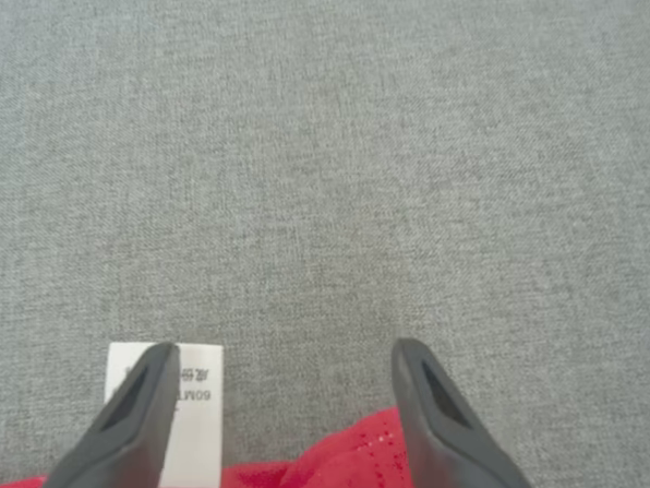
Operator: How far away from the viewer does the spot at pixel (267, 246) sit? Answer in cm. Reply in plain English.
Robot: That's 14.8 cm.
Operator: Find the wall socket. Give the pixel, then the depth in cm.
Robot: I can't spot any wall socket.
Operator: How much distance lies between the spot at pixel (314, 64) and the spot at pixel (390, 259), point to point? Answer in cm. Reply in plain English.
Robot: It comes to 6.9 cm.
